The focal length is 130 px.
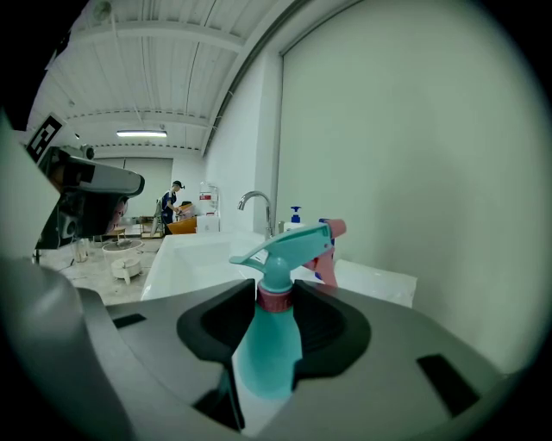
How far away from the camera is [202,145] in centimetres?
309.1

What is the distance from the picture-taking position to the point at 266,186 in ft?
2.718

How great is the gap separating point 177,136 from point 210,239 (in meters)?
3.692

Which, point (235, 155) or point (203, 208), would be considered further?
point (203, 208)

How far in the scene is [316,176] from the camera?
61.7 cm

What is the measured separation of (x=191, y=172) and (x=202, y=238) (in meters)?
3.937

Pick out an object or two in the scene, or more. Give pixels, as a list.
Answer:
- bottle [266,340]

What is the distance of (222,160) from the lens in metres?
1.568

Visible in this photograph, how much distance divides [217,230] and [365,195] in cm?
162.2

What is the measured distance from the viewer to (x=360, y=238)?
45.2cm

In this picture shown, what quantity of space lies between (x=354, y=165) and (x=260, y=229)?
24.89 inches

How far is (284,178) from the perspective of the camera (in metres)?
0.817

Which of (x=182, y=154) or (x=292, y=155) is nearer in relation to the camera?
(x=292, y=155)

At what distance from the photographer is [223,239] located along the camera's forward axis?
2.447ft

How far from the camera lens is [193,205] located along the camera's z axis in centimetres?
352.1

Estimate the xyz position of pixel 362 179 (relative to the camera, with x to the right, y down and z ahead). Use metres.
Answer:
(0.328, -0.147, 0.438)

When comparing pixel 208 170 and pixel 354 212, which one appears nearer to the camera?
pixel 354 212

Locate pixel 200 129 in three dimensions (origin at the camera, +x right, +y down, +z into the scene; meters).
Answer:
(-1.836, -2.109, 2.498)
